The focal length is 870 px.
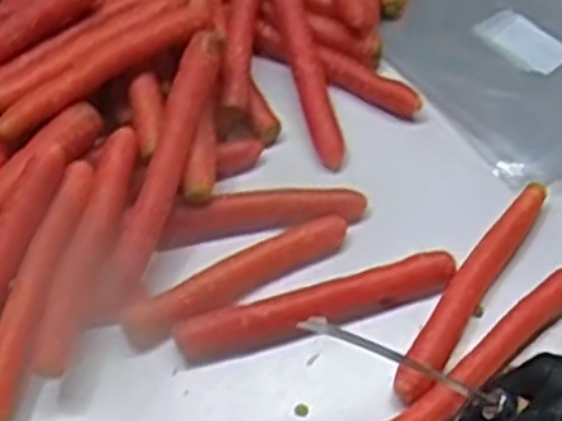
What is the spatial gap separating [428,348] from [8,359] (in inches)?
10.74

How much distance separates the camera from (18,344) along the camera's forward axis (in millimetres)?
566

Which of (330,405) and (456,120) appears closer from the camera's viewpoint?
(330,405)

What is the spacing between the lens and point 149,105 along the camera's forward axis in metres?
0.67

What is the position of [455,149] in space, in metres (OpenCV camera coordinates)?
(0.141, -0.049, 0.709)

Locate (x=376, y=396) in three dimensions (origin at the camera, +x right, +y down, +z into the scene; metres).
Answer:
(0.063, 0.122, 0.563)

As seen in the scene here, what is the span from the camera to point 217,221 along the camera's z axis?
2.106ft

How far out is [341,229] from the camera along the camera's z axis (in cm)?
62.6

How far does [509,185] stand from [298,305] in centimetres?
20.4

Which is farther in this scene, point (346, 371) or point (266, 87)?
point (266, 87)

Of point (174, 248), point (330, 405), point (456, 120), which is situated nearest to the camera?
point (330, 405)

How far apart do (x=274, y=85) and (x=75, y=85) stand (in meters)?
0.16

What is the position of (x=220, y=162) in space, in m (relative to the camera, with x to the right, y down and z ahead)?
(-0.045, -0.036, 0.664)

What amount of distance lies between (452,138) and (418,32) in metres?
0.11

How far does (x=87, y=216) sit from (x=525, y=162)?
13.29 inches

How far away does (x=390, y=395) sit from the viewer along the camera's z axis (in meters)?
0.56

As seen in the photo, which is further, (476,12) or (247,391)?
(476,12)

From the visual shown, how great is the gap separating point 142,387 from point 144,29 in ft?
0.89

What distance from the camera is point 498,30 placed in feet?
2.52

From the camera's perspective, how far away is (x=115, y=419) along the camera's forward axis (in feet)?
1.85

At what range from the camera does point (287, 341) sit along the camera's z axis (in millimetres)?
589

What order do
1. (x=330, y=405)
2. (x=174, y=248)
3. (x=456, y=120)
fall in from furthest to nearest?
(x=456, y=120) > (x=174, y=248) > (x=330, y=405)

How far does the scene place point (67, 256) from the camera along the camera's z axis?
601 millimetres
